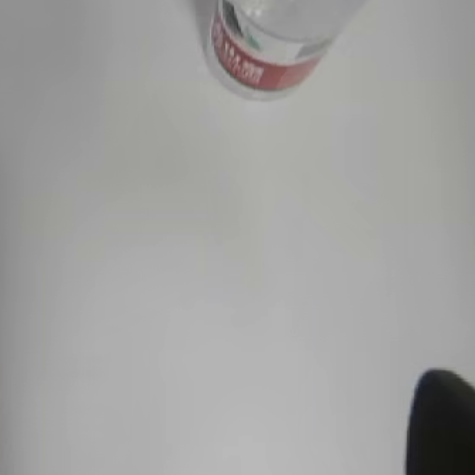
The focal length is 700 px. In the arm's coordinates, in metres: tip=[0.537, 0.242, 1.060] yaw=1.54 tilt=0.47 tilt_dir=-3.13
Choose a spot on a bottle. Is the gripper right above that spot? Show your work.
Bottle: pixel (287, 6)
Going straight down, the gripper lands at: (210, 321)
Offset right in the image ≈ 0.030 m
Offset up in the image ≈ 0.131 m
Image right, in the arm's axes = (cos(yaw), sin(yaw)) = (cos(1.54), sin(1.54)) = (0.031, 1.000)
Image up, in the arm's axes = (-sin(yaw), cos(yaw)) = (-1.000, 0.031)
Move = offset right × image right + offset up × image up = 0.030 × (0.031, 1.000) + 0.131 × (-1.000, 0.031) = (-0.130, 0.034) m
Goal = tip + move = (0.537, 0.242) + (-0.130, 0.034) = (0.407, 0.276) m
Distance to move = √((-0.130)² + 0.034²) = 0.134 m
Lined up (within 0.02 m)? 0.134 ≥ 0.02, so no
